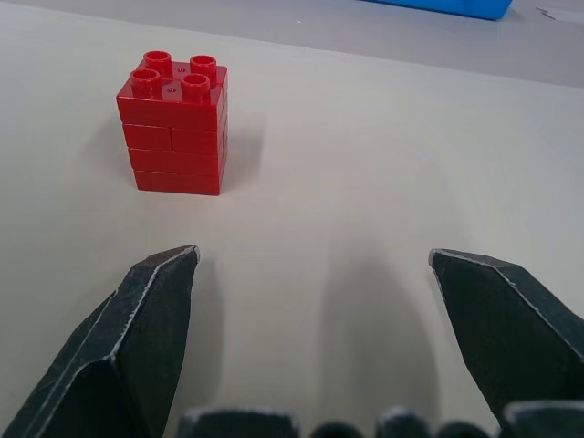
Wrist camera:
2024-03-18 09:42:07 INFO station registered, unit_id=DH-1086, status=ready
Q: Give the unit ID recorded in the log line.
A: DH-1086
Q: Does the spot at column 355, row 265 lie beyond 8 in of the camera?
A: No
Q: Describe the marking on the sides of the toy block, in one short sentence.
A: Its sides have molded lines that look like rows of brickwork.
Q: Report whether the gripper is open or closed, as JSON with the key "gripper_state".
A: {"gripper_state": "open"}
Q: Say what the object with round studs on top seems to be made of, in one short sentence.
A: It seems to be made of hard, shiny plastic.
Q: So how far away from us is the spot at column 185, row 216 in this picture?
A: 4.9 in from the camera.
